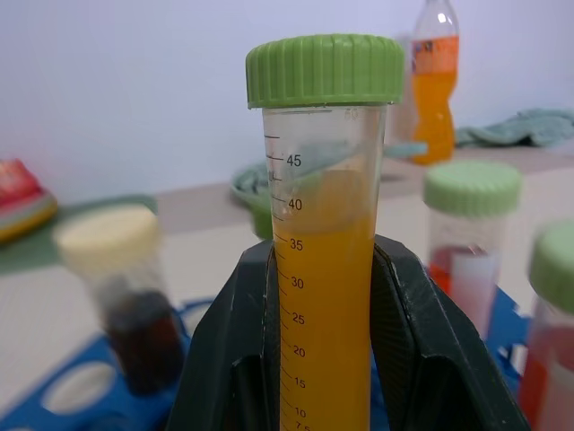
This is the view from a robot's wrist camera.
farther from camera (the yellow-orange test tube seen at <323, 270> vs the cream cap seen at <108, 239>) = the cream cap
camera-to-point <119, 318> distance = 149 millimetres
lens-to-point <307, 80> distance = 66 millimetres
point <289, 109> z distance from camera = 72 millimetres
range to point <453, 285> = 153 millimetres
point <434, 316> camera depth = 63 millimetres
estimated depth of point <378, 47> = 66 millimetres
range to point <225, 320> = 65 millimetres
